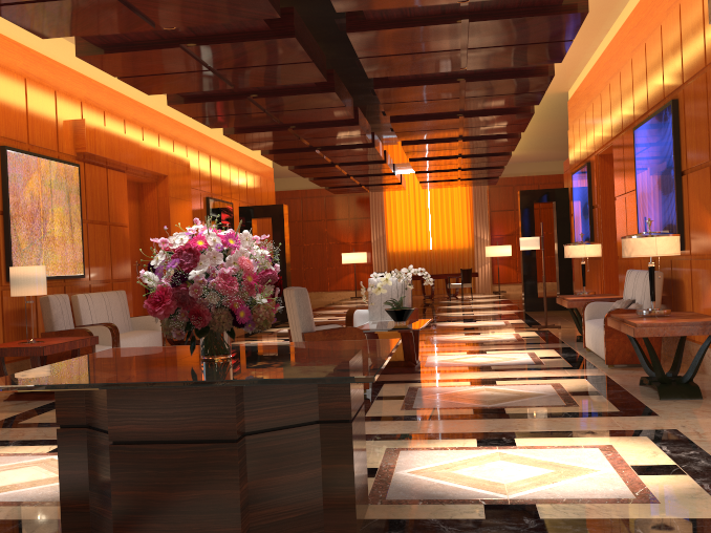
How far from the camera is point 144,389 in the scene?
3.58 metres

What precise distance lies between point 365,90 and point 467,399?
9617mm

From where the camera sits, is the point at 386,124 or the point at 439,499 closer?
the point at 439,499

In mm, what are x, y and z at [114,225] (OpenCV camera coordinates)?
(-3423, -589, 13054)

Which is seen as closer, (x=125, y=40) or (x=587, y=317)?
(x=125, y=40)

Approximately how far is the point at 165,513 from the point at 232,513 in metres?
0.27

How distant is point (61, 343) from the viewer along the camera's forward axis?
8.58 metres

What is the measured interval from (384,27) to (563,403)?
3744 millimetres

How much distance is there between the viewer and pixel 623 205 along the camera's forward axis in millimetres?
12231

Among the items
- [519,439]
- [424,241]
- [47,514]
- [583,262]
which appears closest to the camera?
[47,514]

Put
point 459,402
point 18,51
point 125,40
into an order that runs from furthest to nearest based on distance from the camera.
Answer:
point 18,51, point 125,40, point 459,402

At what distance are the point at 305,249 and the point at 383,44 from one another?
73.8 feet

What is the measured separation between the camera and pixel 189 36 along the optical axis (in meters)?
8.74

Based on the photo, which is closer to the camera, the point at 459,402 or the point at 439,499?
the point at 439,499

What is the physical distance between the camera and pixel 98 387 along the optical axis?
3452 mm

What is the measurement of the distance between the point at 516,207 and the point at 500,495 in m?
26.8

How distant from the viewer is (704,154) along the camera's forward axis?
27.1 feet

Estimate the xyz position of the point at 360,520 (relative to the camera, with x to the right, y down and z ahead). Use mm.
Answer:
(19, 1103, 4032)

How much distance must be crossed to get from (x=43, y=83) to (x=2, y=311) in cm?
295

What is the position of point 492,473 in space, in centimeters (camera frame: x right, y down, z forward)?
(73, 110, 499)

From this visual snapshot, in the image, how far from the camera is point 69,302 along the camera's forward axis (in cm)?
1029

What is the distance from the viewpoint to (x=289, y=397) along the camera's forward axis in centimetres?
382

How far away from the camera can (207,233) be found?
13.5 feet
